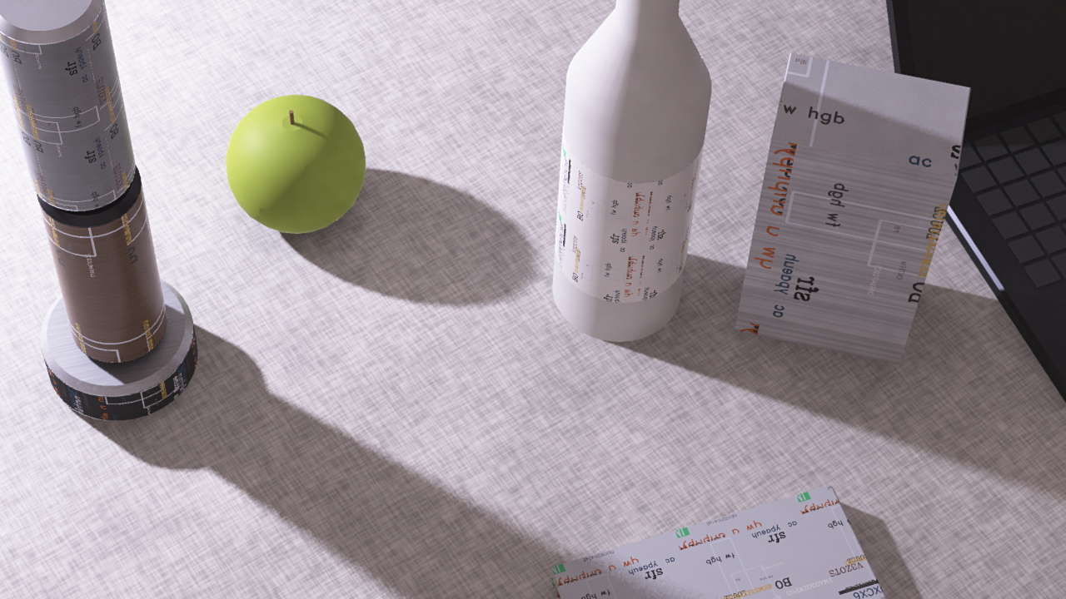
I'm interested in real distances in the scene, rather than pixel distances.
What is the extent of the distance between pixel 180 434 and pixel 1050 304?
510 millimetres

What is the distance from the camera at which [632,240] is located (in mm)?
1185

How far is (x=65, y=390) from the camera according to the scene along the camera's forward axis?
3.970 feet

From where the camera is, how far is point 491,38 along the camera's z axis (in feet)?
4.585

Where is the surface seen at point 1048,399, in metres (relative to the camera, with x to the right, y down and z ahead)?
(0.297, 0.058, 1.253)

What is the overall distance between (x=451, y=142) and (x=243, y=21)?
167 mm

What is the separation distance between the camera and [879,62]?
54.97 inches

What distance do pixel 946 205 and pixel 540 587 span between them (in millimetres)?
297

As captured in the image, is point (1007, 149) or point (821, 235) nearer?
point (821, 235)

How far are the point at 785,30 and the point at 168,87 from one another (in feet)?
1.302

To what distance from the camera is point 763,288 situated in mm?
1233

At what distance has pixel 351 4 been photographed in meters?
1.410

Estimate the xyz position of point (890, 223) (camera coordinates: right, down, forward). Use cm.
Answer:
(19.1, -4.1, 116.0)

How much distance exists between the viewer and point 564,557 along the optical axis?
1.184 m

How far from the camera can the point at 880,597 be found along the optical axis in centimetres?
116.0

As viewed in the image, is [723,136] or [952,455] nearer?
[952,455]

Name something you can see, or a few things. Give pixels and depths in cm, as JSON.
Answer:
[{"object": "box", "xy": [851, 206], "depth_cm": 115.7}]

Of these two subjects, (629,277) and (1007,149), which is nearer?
(629,277)
